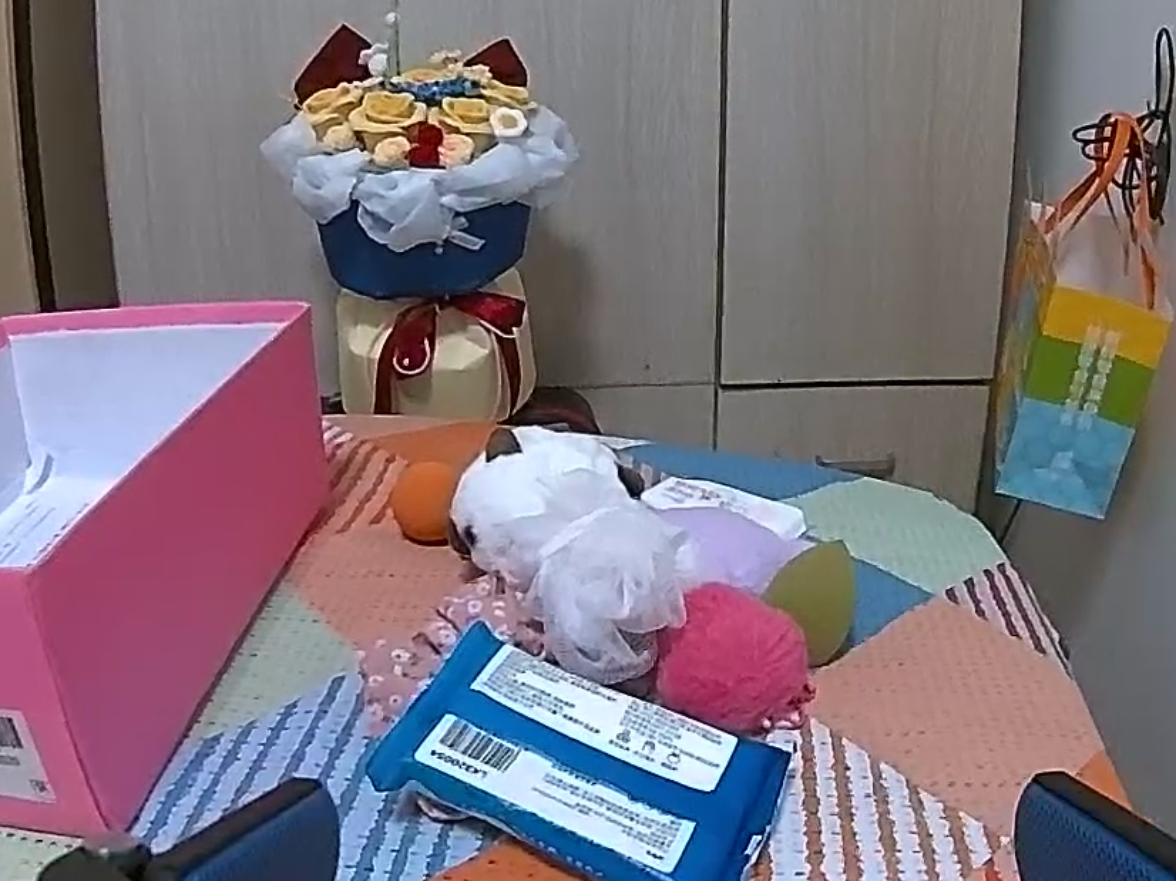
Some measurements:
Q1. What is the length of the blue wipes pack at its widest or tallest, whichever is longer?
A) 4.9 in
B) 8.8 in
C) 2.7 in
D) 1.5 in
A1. A

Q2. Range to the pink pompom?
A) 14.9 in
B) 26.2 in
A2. A

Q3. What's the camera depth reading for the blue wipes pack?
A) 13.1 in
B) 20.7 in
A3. A

